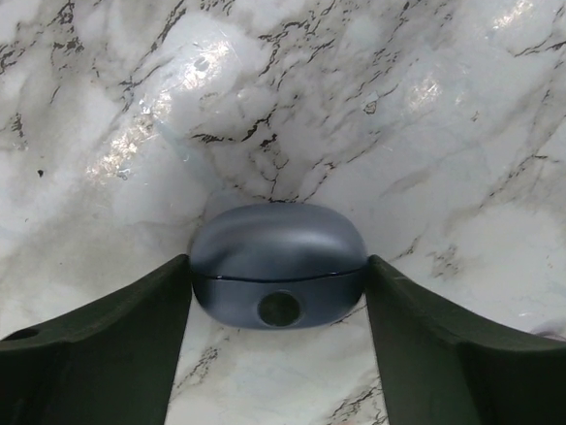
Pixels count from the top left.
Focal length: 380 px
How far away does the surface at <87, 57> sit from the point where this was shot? 123 mm or so.
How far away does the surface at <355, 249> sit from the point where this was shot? 132 mm or so.
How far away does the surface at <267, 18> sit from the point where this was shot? 119 mm or so.
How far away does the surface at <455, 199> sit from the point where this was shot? 145 mm or so.
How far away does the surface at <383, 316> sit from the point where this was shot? 118 mm or so.
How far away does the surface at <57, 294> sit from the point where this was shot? 159 mm or so.
